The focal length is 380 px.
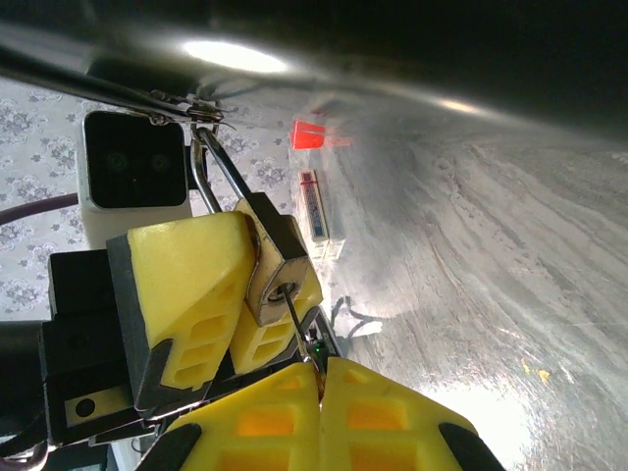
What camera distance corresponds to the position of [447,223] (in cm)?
16.1

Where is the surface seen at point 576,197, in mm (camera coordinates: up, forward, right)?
(10, 96, 66)

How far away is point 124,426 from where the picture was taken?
15.2cm

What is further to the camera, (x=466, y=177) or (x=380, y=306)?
(x=380, y=306)

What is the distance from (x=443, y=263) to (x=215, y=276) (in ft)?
0.356

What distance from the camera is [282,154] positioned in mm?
680

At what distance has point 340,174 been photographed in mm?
327

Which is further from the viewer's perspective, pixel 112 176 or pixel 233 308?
pixel 112 176

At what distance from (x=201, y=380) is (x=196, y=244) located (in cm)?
5.3

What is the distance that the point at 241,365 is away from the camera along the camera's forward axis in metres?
0.138

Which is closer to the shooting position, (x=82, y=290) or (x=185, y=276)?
(x=185, y=276)

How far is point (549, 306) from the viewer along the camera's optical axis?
0.110m

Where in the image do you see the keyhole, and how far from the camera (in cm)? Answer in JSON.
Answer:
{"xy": [286, 291], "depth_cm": 10.6}

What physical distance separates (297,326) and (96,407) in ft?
0.284

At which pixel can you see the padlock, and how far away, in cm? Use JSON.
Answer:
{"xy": [280, 270], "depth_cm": 9.6}

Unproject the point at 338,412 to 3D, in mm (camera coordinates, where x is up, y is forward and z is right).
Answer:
(-31, 67, 4)

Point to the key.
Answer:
(298, 322)

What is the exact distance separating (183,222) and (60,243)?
68.3cm

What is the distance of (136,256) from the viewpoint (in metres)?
0.106

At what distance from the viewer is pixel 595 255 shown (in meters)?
0.093
